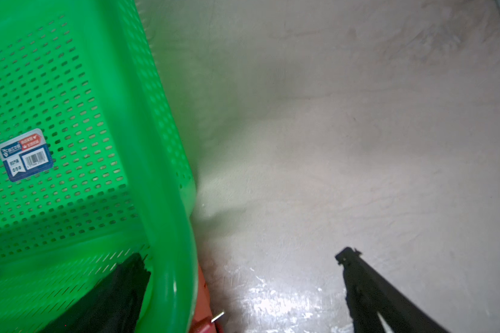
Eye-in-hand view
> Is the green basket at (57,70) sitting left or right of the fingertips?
It's left for the green basket at (57,70).
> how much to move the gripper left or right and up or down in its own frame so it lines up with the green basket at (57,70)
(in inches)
Move the gripper 6.7 inches left and 2.6 inches up.
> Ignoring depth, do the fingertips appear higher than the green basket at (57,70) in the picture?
No.
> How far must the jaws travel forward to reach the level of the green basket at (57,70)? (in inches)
It's 5.1 inches.
